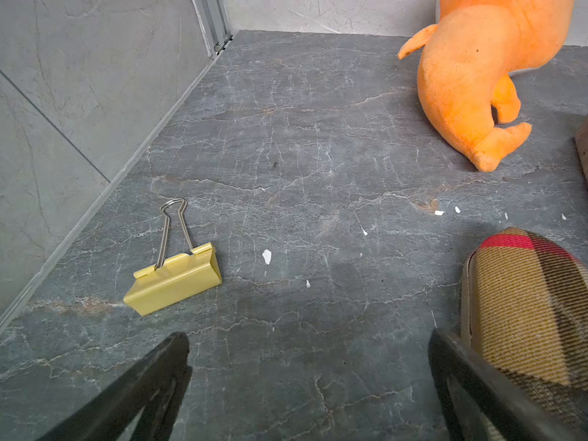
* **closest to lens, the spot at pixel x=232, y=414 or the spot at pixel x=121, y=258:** The spot at pixel x=232, y=414
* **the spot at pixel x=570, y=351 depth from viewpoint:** 0.099 metres
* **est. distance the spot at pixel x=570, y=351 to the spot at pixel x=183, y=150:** 0.295 metres
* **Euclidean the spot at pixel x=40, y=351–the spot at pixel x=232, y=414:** 0.127 metres
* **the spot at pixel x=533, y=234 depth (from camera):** 0.134 metres
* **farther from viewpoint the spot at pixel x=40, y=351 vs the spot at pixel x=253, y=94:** The spot at pixel x=253, y=94
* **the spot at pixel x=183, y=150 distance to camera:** 0.249 metres
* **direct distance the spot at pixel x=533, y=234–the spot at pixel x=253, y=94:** 0.283 metres
